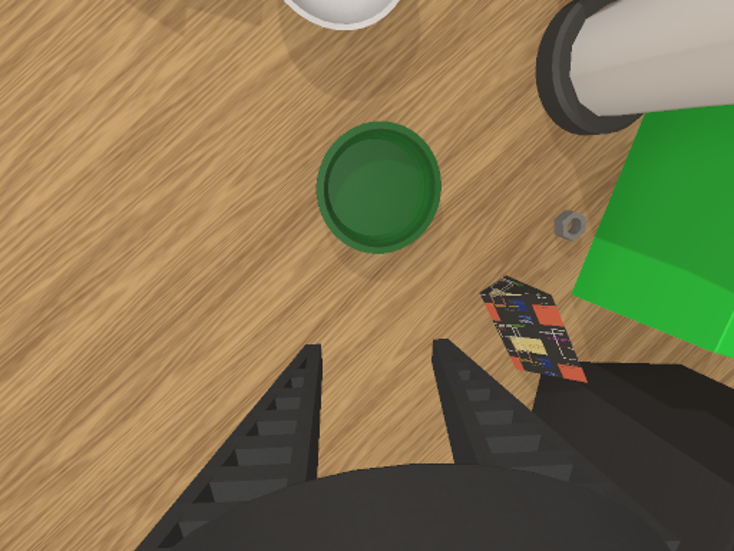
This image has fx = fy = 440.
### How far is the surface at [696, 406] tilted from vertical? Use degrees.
0 deg

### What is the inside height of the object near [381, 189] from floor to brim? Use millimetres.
13 mm

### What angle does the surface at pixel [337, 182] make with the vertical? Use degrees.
89 deg

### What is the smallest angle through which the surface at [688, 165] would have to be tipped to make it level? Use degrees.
90 deg

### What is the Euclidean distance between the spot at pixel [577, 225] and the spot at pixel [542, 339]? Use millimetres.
89 mm

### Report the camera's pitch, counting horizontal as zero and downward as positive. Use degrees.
69 deg

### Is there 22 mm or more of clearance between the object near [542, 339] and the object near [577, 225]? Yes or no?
Yes

